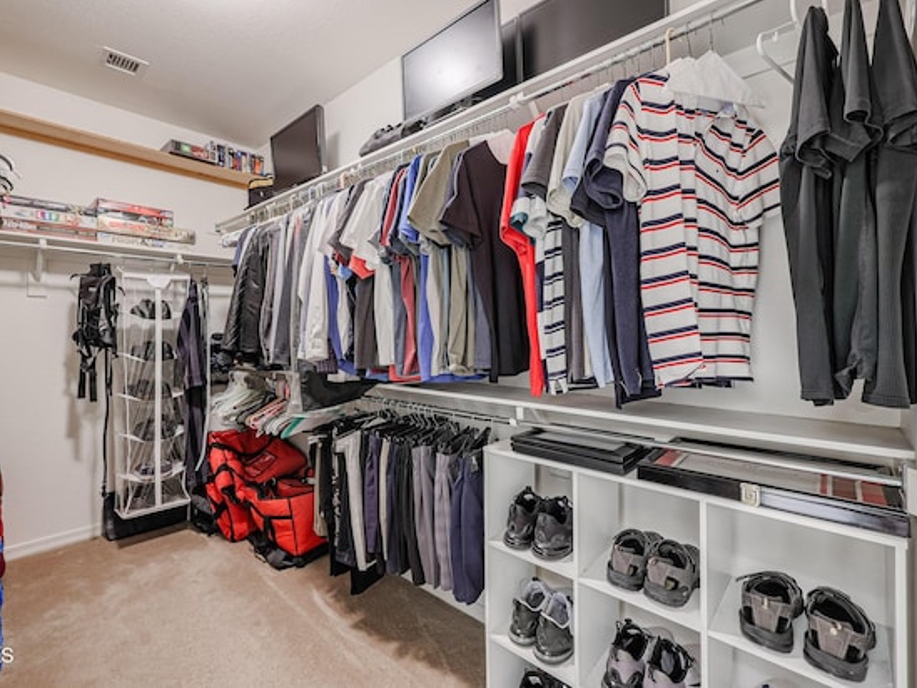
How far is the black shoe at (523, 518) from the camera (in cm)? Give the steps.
Opposite edges: (530, 487), (514, 549)
True size across the line of sight ≈ 21.2 cm
Size in pixels = √((530 − 514)² + (549 − 487)²) = 64 px
Focal length ≈ 460 px
Distance = focal length × true size / size in pixels = 460 × 21.2 / 64 = 152.4 cm
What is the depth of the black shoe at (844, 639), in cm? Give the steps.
Opposite edges: (839, 590), (839, 678)
True size across the line of sight ≈ 19.1 cm
Size in pixels = 678 − 590 = 88 px
Distance = focal length × true size / size in pixels = 460 × 19.1 / 88 = 99.8 cm
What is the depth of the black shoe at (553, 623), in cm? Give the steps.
Opposite edges: (553, 590), (553, 665)
True size across the line of sight ≈ 23.0 cm
Size in pixels = 665 − 590 = 75 px
Distance = focal length × true size / size in pixels = 460 × 23.0 / 75 = 141.1 cm
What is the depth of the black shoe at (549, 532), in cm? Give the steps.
Opposite edges: (552, 497), (551, 560)
True size across the line of sight ≈ 19.8 cm
Size in pixels = √((552 − 551)² + (560 − 497)²) = 63 px
Distance = focal length × true size / size in pixels = 460 × 19.8 / 63 = 144.6 cm
